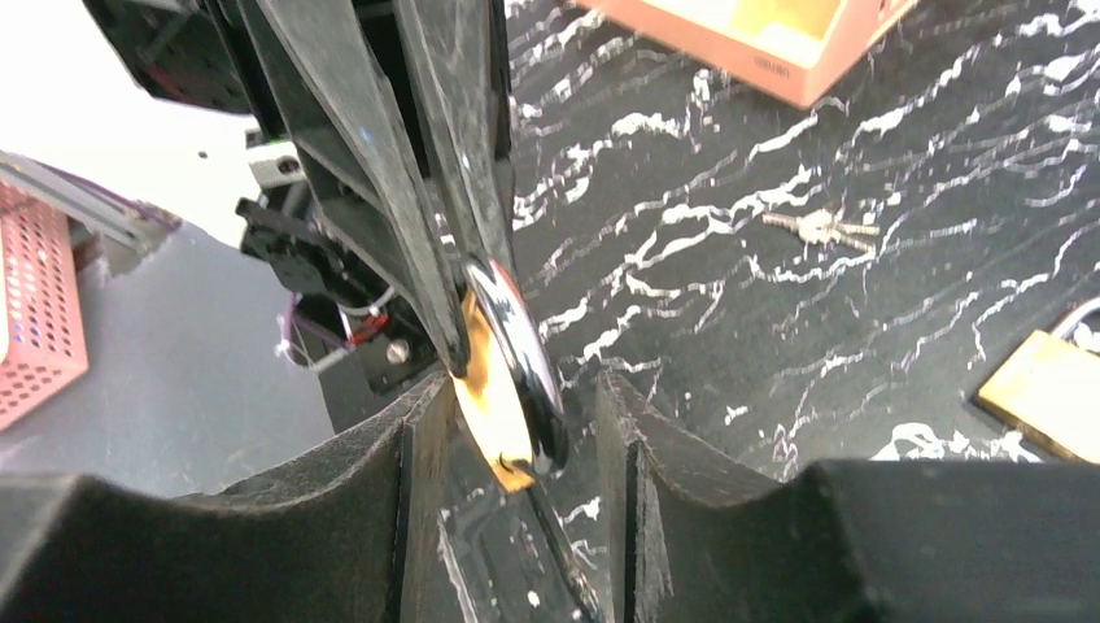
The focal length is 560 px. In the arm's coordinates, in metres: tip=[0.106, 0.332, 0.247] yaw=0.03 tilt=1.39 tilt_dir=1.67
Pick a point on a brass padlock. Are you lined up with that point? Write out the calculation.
Brass padlock: pixel (1040, 392)
Spot straight below the gripper: (521, 383)
Gap right in the image ~ 0.203 m
Gap up in the image ~ 0.046 m
Image right, in the arm's axes = (cos(yaw), sin(yaw)) = (cos(0.03), sin(0.03)) = (1.000, 0.030)
Image up, in the arm's axes = (-sin(yaw), cos(yaw)) = (-0.030, 1.000)
Move = gap right * image right + gap up * image up = 0.203 * (1.000, 0.030) + 0.046 * (-0.030, 1.000) = (0.202, 0.052) m
Target = tip + move = (0.106, 0.332) + (0.202, 0.052) = (0.308, 0.384) m
Length of the move = sqrt(0.202**2 + 0.052**2) = 0.209 m
Lined up (within 0.02 m)? 0.209 >= 0.02, so no
